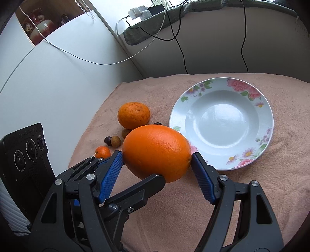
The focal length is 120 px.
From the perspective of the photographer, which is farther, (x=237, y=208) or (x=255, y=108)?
(x=255, y=108)

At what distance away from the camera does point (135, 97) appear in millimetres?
368

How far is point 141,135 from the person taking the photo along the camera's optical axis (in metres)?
0.11

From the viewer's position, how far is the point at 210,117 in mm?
200

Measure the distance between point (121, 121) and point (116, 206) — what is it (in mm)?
199

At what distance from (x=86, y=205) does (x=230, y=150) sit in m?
0.18

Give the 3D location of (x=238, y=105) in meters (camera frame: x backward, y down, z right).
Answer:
(-0.178, -0.032, 0.151)

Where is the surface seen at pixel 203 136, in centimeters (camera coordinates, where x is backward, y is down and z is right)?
(-18.6, 2.4, 7.9)

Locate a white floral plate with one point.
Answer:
(259, 108)

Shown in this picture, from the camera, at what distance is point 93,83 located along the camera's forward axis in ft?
1.31

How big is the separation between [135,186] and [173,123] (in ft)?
0.45

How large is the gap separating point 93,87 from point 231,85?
44.9 centimetres

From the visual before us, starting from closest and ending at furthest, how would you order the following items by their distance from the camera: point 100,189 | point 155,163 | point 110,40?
point 100,189, point 155,163, point 110,40

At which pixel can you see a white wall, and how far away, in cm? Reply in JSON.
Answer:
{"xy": [58, 81], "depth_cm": 28.3}

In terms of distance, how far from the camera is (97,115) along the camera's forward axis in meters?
0.42

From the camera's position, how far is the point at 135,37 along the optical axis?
39.9 cm

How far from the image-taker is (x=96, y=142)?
329 millimetres

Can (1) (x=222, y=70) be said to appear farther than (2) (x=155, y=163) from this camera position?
Yes

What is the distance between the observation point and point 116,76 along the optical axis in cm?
48.2
